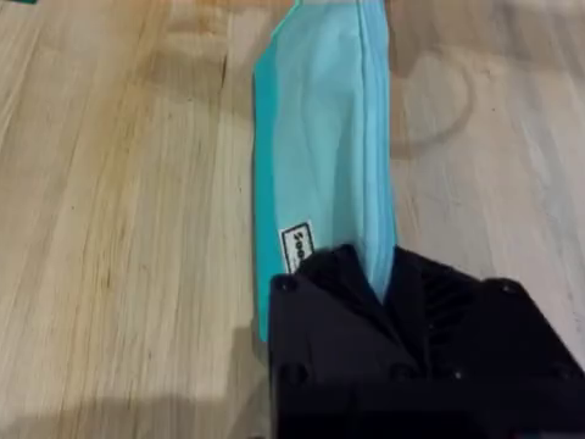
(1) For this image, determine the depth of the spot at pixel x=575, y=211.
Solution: 0.322 metres
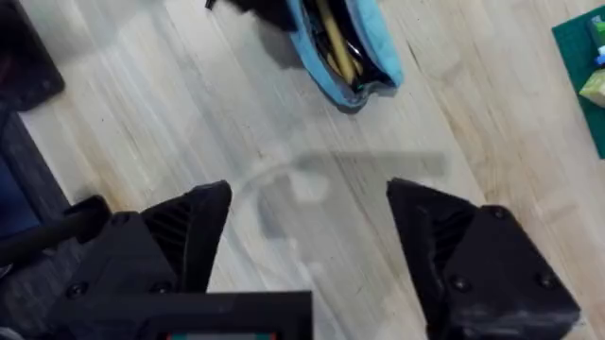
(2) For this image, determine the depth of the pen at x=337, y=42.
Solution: 0.355 metres
